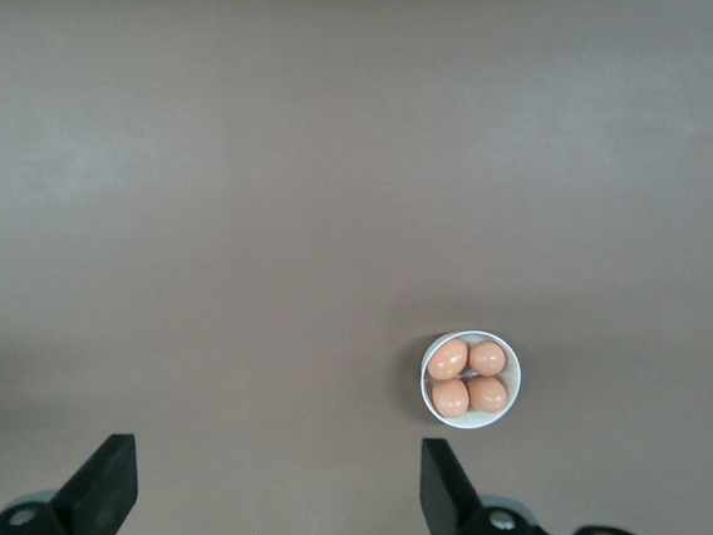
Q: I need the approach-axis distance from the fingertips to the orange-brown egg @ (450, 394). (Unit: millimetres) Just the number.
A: 387
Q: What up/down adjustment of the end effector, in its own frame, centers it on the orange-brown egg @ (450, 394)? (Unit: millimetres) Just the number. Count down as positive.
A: 131
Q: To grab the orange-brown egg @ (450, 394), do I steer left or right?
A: right
